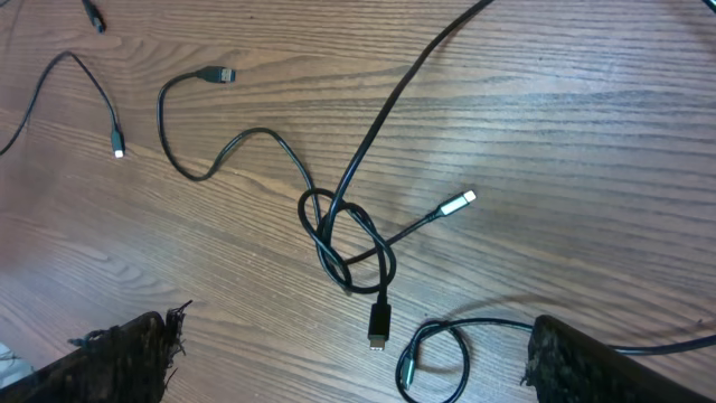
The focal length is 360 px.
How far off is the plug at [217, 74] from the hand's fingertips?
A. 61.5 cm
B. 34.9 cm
B
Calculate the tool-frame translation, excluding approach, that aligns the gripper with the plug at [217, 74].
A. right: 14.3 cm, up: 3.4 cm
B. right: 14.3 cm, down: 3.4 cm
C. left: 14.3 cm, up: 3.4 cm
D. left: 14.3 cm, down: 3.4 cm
C
